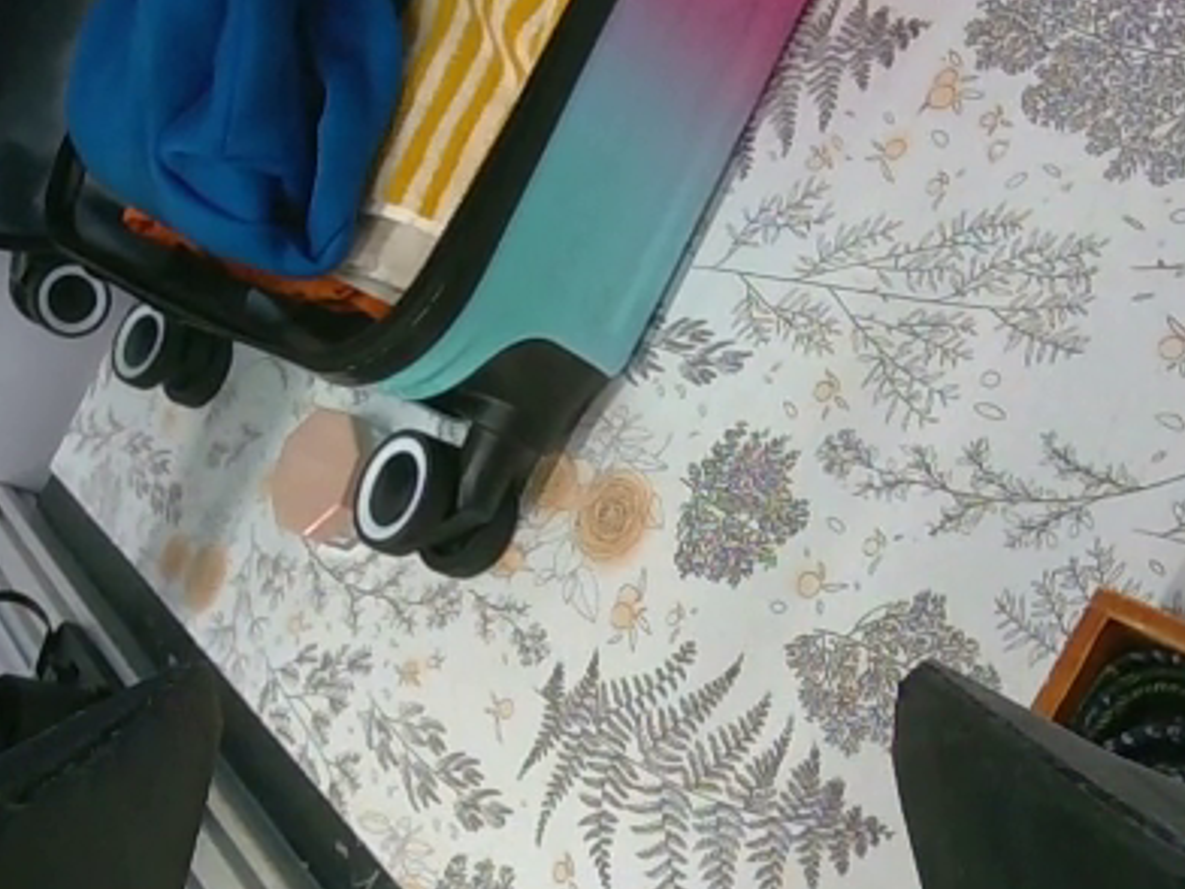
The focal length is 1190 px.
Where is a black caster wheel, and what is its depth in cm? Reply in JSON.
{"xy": [409, 485], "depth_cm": 49.5}
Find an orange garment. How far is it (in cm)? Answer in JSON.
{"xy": [327, 294], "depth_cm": 54.0}
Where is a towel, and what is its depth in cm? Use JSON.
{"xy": [240, 52], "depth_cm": 45.5}
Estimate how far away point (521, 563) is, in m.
0.51
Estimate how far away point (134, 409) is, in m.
0.79
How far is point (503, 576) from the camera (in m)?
0.51
